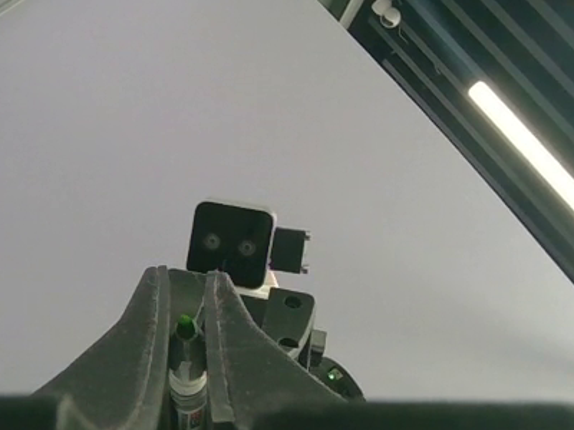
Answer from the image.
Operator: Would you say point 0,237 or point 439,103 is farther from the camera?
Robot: point 439,103
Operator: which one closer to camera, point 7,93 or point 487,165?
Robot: point 7,93
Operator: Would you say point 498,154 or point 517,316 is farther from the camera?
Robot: point 498,154
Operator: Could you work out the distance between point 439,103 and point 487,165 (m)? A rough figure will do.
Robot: 0.34
